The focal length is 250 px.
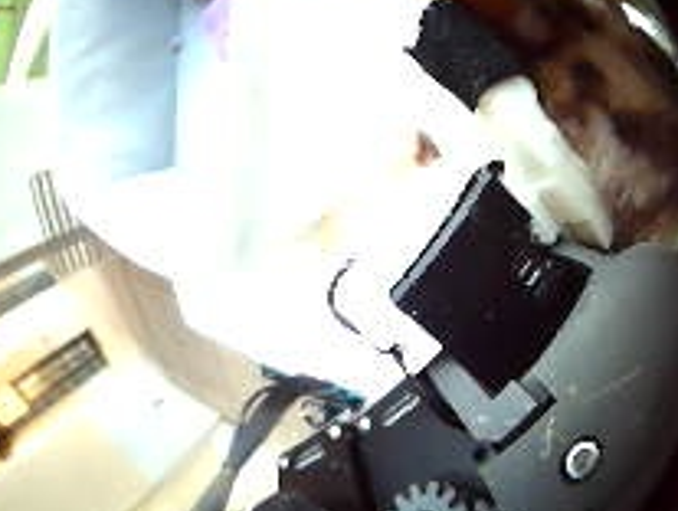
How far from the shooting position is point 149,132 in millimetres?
204

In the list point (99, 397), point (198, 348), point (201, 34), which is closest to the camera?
point (201, 34)

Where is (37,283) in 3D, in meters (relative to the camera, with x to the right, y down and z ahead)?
(-5.817, 0.727, 2.553)

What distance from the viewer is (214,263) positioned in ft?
0.30

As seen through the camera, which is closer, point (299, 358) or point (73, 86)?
point (73, 86)

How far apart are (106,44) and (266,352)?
45.0 centimetres

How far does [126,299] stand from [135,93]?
324.6 cm

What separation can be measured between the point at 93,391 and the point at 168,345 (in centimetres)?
255.5

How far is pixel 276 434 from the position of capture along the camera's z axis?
7.082ft

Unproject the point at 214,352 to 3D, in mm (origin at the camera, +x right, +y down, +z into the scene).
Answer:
(-1034, 872, 1916)

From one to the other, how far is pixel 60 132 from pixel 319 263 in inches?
11.68

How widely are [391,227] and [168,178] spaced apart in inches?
9.39

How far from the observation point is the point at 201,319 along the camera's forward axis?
15.47 inches

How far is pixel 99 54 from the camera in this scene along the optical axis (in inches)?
4.47

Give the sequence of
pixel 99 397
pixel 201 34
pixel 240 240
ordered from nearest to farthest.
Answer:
pixel 240 240, pixel 201 34, pixel 99 397

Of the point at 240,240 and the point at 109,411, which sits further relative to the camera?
the point at 109,411

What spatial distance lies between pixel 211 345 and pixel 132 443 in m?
2.29

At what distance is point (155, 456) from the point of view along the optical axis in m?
1.98

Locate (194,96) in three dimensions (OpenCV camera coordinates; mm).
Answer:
(-150, -180, 212)

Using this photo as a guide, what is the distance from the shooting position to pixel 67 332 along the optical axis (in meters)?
2.99

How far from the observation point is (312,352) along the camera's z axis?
0.33 meters

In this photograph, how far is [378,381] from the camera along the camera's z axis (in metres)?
0.32

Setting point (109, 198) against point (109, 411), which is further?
point (109, 411)
